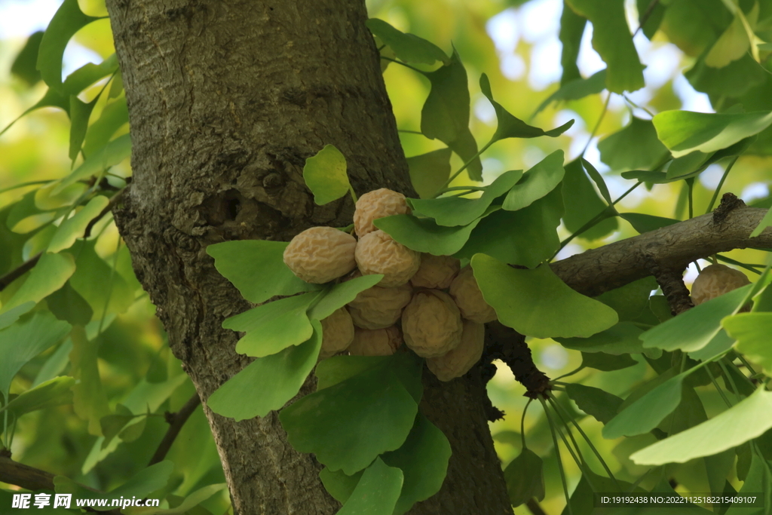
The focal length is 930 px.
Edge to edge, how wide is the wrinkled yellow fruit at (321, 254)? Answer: about 1.9 cm
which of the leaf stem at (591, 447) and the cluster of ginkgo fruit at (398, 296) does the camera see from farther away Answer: the leaf stem
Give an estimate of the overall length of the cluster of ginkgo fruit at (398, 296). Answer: about 7.6 cm
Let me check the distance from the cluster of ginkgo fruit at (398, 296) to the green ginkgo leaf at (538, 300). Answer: about 5.0 cm
